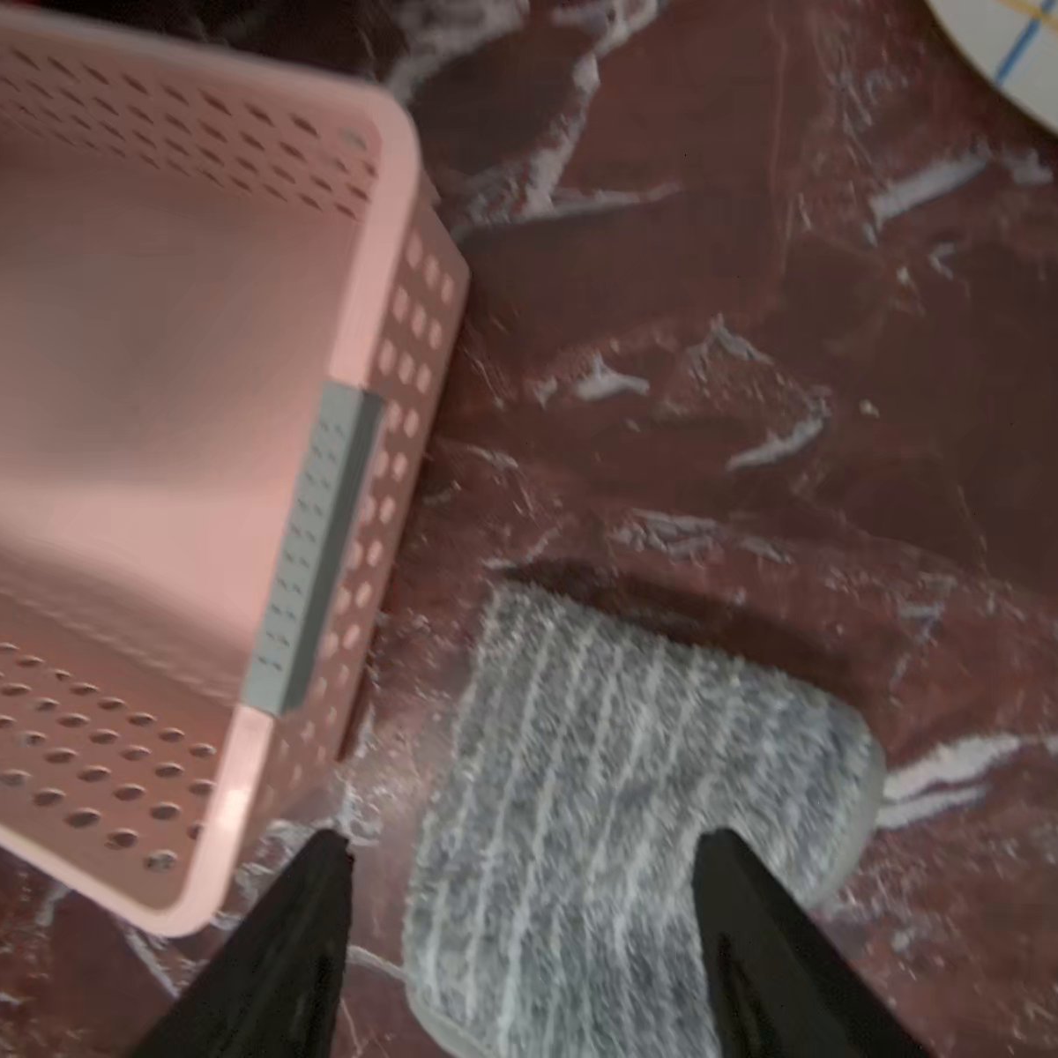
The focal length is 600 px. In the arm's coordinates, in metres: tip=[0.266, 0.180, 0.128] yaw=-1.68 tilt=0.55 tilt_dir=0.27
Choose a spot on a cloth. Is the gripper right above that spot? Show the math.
Cloth: pixel (602, 733)
Where the gripper would land: (587, 712)
Offset right in the picture ≈ 0.005 m
Offset up in the picture ≈ -0.005 m
Picture right, in the arm's axes = (cos(yaw), sin(yaw)) = (cos(-1.68), sin(-1.68)) = (-0.109, -0.994)
Picture up, in the arm's axes = (-sin(yaw), cos(yaw)) = (0.994, -0.109)
Move = offset right * picture right + offset up * picture up = 0.005 * (-0.109, -0.994) + (-0.005) * (0.994, -0.109) = (-0.006, -0.004) m
Goal = tip + move = (0.266, 0.180) + (-0.006, -0.004) = (0.260, 0.176) m
Distance to move = sqrt((-0.006)^2 + (-0.004)^2) = 0.007 m
Lined up (within 0.02 m)? 0.007 < 0.02, so yes
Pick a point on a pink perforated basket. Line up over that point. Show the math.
Pink perforated basket: pixel (148, 368)
Where the gripper would land: (587, 712)
Offset right in the picture ≈ -0.194 m
Offset up in the picture ≈ 0.118 m
Picture right, in the arm's axes = (cos(yaw), sin(yaw)) = (cos(-1.68), sin(-1.68)) = (-0.109, -0.994)
Picture up, in the arm's axes = (-sin(yaw), cos(yaw)) = (0.994, -0.109)
Move = offset right * picture right + offset up * picture up = -0.194 * (-0.109, -0.994) + 0.118 * (0.994, -0.109) = (0.138, 0.180) m
Goal = tip + move = (0.266, 0.180) + (0.138, 0.180) = (0.404, 0.360) m
Distance to move = sqrt(0.138^2 + 0.180^2) = 0.227 m
Already lined up (within 0.02 m)? 0.227 >= 0.02, so no
